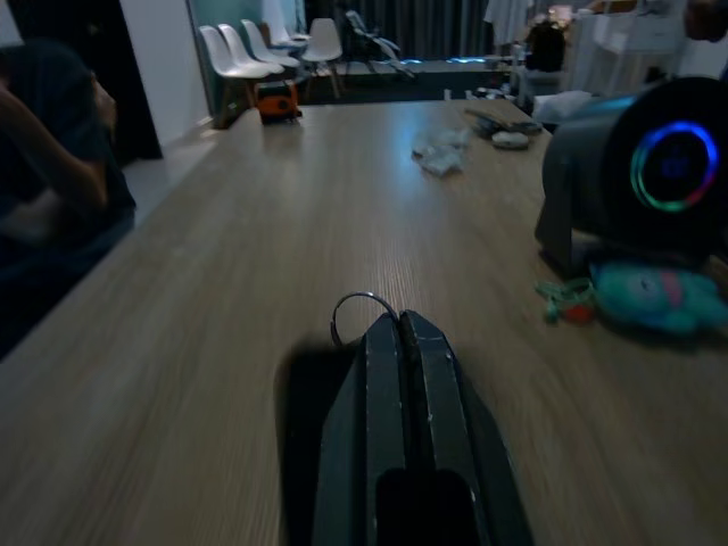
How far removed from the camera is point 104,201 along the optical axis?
0.92 meters

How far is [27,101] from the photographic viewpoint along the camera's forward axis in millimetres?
855

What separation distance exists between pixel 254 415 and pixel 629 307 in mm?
298

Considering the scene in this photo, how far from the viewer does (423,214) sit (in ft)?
1.96

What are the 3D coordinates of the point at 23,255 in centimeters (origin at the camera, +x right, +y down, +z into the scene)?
(-65.6, -4.2, 87.6)

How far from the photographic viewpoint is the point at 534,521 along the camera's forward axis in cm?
25.1

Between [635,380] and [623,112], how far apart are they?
8.25 inches

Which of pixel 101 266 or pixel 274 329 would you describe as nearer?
pixel 274 329

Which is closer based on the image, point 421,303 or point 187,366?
point 187,366

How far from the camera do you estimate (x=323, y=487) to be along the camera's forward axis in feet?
0.22

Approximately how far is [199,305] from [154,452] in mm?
173

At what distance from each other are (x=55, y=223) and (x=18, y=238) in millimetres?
66

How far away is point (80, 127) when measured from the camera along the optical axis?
2.917ft

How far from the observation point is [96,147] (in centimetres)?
90.9

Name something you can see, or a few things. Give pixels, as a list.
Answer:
- thin metal key ring [361,305]

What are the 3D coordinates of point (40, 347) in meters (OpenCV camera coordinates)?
(-0.291, 0.063, 0.410)

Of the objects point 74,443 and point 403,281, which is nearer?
point 74,443

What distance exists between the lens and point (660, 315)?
35.1 cm
